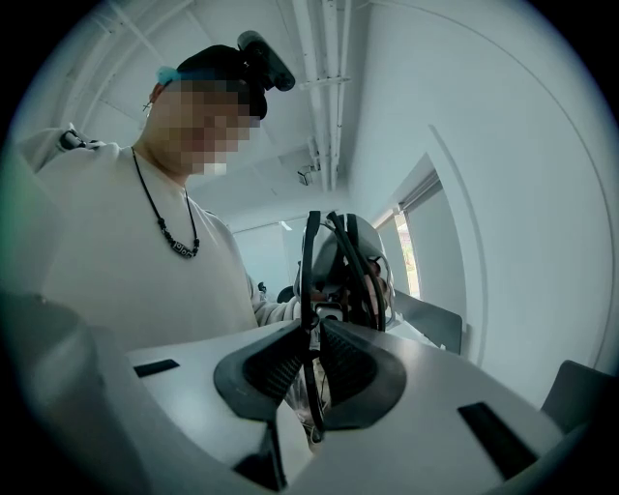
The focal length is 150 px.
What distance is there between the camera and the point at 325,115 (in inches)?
50.08

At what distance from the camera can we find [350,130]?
5.370 ft

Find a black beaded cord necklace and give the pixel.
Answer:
(183, 250)

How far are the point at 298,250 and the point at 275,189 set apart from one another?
4.609 feet

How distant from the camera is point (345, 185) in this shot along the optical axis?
2810mm

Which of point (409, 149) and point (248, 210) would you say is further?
point (248, 210)

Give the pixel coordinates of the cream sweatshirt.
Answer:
[116,260]

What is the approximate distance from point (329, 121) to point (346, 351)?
1947 mm

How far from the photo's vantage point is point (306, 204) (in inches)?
113.06

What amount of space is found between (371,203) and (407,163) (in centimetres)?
86.5

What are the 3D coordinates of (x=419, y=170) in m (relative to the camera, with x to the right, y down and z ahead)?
(0.655, -0.465, 0.705)

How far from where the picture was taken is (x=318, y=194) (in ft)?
9.394

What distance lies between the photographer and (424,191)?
856mm

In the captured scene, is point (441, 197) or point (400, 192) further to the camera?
point (400, 192)

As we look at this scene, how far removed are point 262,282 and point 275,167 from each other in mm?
2472

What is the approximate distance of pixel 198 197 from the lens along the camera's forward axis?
9.690 ft

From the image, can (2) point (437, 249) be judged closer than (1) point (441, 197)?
No

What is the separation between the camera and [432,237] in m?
0.880

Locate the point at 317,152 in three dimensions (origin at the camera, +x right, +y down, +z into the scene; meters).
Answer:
(0.107, -1.560, 2.145)
